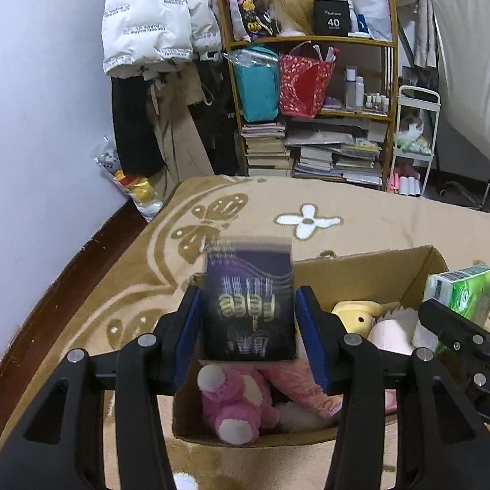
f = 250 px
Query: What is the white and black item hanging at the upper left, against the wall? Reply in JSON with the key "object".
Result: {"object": "jacket"}
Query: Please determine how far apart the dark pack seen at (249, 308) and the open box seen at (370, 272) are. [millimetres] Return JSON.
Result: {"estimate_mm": 165}
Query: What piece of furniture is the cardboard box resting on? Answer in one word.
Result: Bed
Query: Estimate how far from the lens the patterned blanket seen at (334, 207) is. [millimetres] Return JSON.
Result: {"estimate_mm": 445}
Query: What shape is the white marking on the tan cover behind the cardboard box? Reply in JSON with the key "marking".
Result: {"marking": "flower"}
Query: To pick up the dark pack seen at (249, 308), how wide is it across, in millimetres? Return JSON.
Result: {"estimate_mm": 39}
